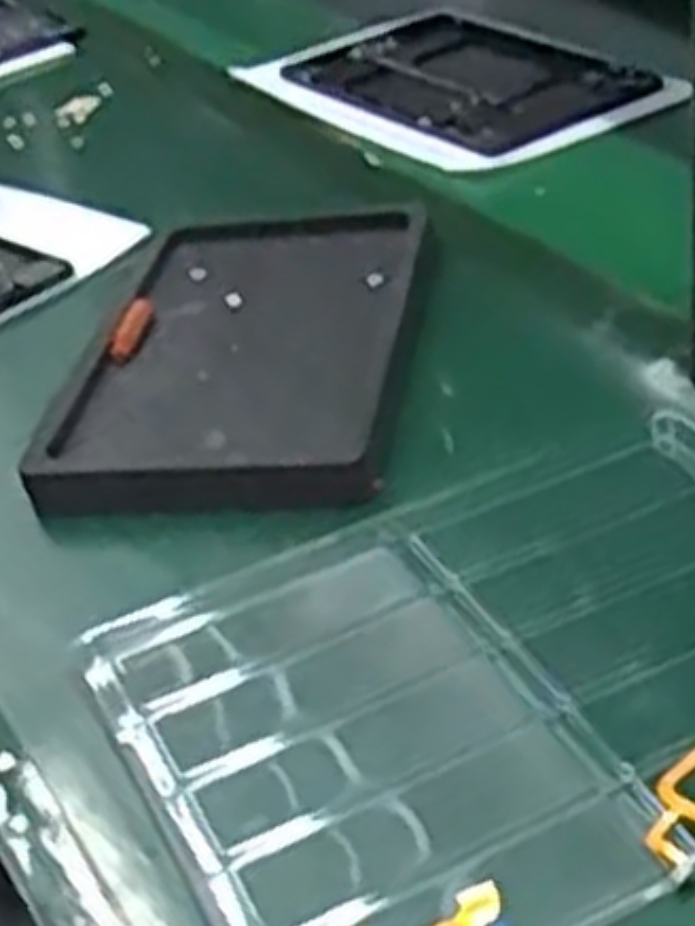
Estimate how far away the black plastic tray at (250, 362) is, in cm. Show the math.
Edges: (41, 417), (395, 414)
True size ≈ 17.5 cm
Size in the image = √((395 - 41)² + (417 - 414)²) = 354 px
Focal length ≈ 1500 px
Distance from the camera = focal length · true size / size in the image = 1500 · 17.5 / 354 = 74.2 cm
